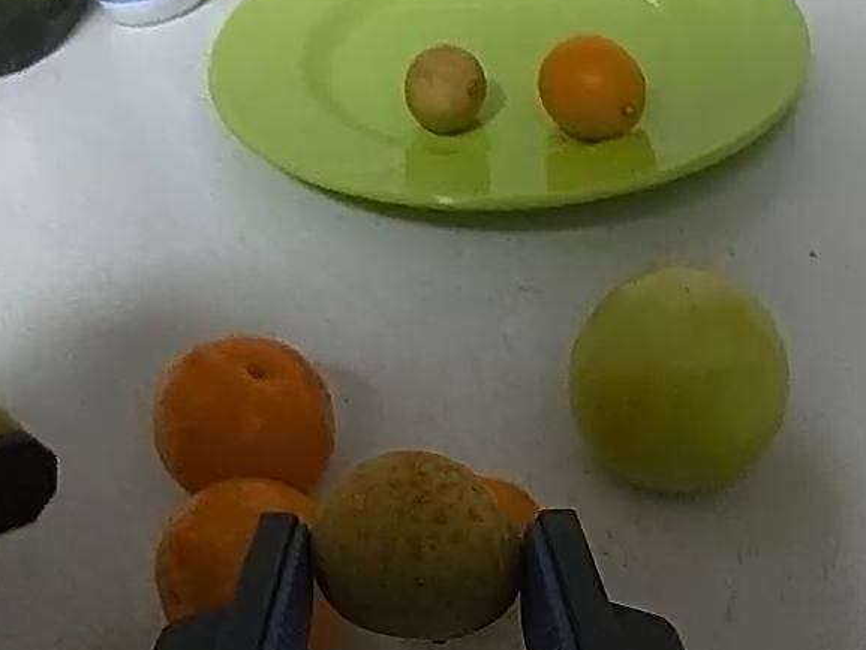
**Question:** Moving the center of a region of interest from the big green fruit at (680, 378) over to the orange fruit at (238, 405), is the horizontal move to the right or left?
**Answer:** left

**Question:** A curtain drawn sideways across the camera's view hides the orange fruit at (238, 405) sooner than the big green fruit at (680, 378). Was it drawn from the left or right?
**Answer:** left

